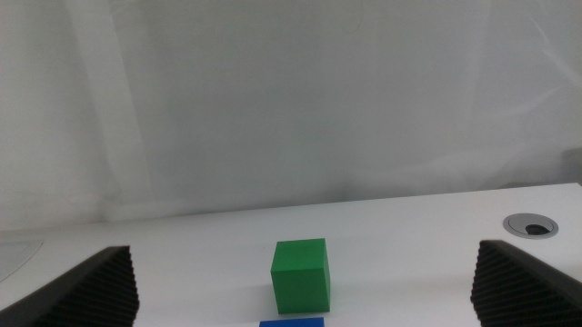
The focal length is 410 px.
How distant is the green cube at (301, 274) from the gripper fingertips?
10.4 in.
